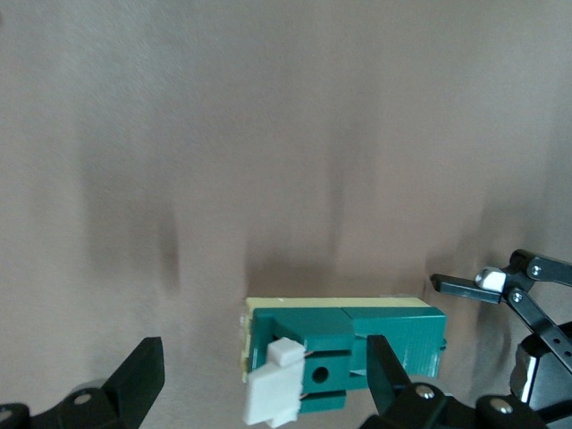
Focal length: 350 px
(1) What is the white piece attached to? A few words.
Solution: the teal block
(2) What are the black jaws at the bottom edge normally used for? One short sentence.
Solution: They are used for gripping and holding objects.
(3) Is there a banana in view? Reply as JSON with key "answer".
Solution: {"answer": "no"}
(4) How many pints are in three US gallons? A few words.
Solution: 24 pints
(5) In camera terms, does the TCP go up or down to point at the white lever @ (273, 402)?
Solution: down
